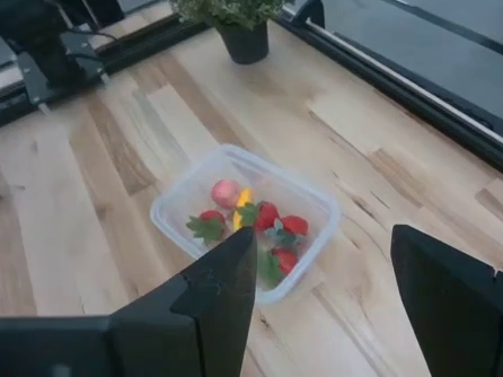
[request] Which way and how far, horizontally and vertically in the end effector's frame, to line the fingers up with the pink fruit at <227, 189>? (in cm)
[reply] 8.1 cm to the left, 10.1 cm down
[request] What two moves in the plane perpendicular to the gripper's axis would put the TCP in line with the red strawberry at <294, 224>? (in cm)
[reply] 0.6 cm to the left, 11.9 cm down
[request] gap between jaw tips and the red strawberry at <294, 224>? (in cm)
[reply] 26.2 cm
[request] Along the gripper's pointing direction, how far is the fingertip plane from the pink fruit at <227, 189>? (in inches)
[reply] 11.1 in
